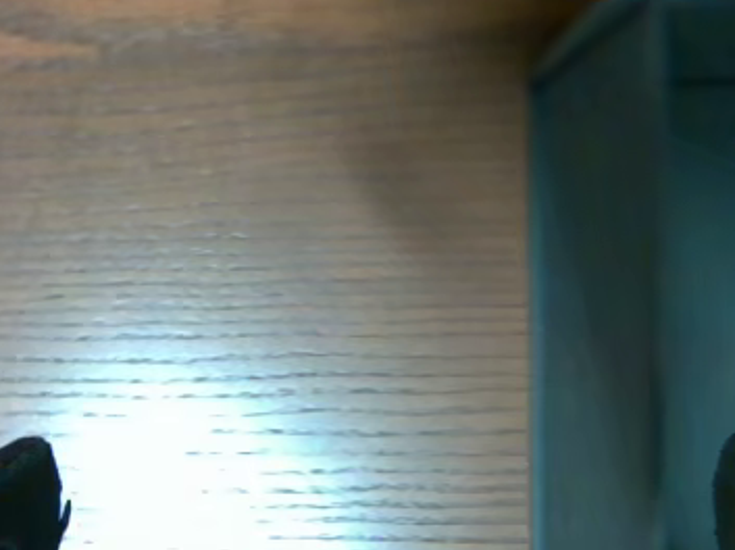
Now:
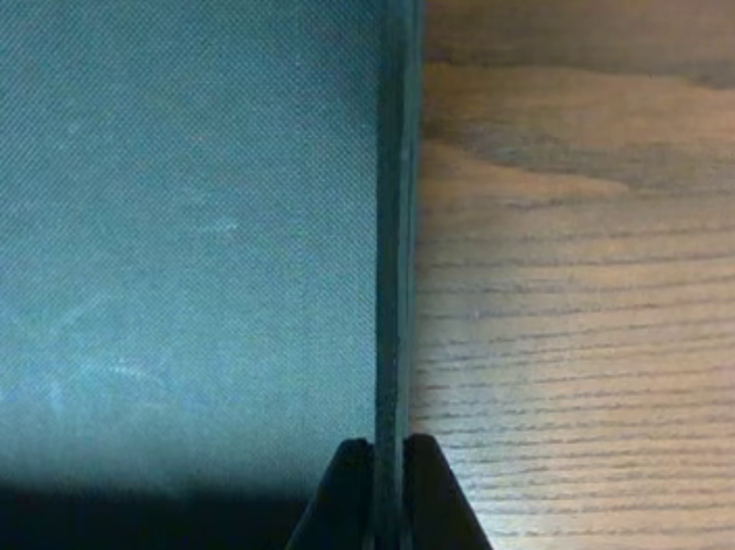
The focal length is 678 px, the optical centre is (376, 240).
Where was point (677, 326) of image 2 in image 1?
[149, 166]
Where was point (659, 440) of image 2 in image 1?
[146, 269]
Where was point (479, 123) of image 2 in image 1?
out of view
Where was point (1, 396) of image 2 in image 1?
out of view
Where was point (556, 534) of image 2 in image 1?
[72, 357]
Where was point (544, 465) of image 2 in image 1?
[56, 290]
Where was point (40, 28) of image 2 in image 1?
out of view
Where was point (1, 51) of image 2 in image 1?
out of view
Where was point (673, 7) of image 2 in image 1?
out of view
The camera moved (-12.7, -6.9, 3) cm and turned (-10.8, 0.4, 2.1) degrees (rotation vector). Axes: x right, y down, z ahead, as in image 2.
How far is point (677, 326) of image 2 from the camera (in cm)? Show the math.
In image 1: (149, 166)
Lens distortion: small
Corrected for the turn = (149, 166) rotated by (10.8, -0.4, -2.1) degrees = (130, 41)
Shift in x = 130 - 677 = -547 px
Pixels from centre = 130 - 376 = -246 px
Depth = (focal length * move right - pixels from centre * move ahead) / shift = (678 * (-12.7) - (-246) * 3) / (-547) = (-8610.6 - (-738)) / (-547) = -7872.6 / (-547) = 14.4 cm
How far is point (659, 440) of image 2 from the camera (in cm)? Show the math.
In image 1: (146, 269)
Lens distortion: small
Corrected for the turn = (146, 269) rotated by (10.8, -0.4, -2.1) degrees = (138, 149)
Shift in x = 138 - 659 = -521 px
Pixels from centre = 138 - 376 = -238 px
Depth = (focal length * move right - pixels from centre * move ahead) / shift = (678 * (-12.7) - (-238) * 3) / (-521) = (-8610.6 - (-714)) / (-521) = -7896.6 / (-521) = 15.2 cm
